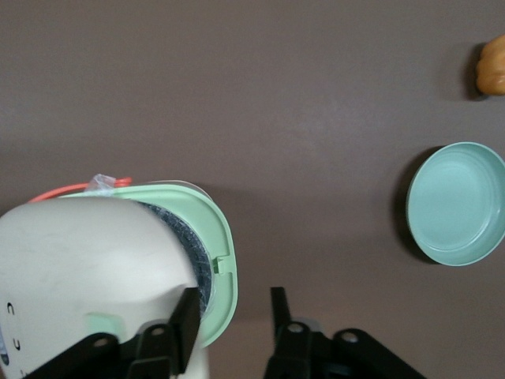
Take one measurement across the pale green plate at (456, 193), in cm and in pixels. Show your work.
Actual size ≈ 19.7 cm
Edges: (456, 144), (456, 265)
Apparent size = 265 - 144 = 121 px
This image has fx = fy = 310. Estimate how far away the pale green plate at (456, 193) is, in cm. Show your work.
Depth = focal length · actual size / apparent size = 310 · 19.7 / 121 = 50.5 cm
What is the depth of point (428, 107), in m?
0.48
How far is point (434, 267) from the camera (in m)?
0.51
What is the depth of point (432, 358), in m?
0.52
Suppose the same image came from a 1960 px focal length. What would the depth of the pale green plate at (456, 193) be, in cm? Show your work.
Depth = focal length · actual size / apparent size = 1960 · 19.7 / 121 = 319.1 cm
